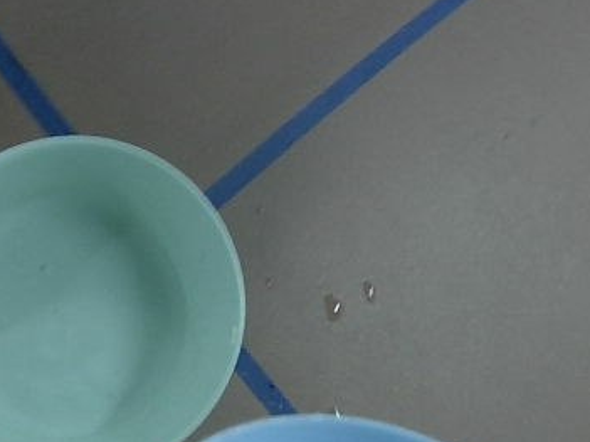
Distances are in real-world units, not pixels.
distance between the spot at pixel (432, 365) and the spot at pixel (441, 212): 7 cm
the spot at pixel (79, 57) / the spot at pixel (587, 232) distance: 27 cm
distance camera to the spot at pixel (249, 305): 34 cm
the spot at pixel (79, 57) depth from viewpoint: 33 cm
3D distance between the spot at pixel (118, 325) and the spot at pixel (249, 305): 6 cm
